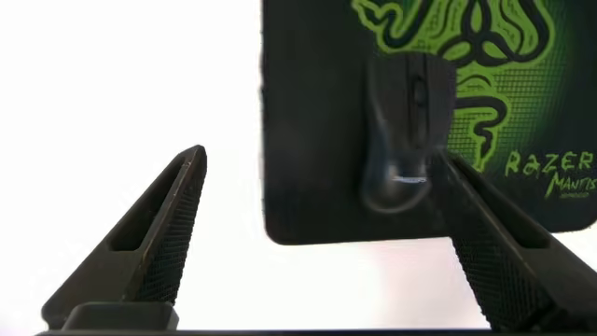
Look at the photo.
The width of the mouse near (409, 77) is 5.3cm.
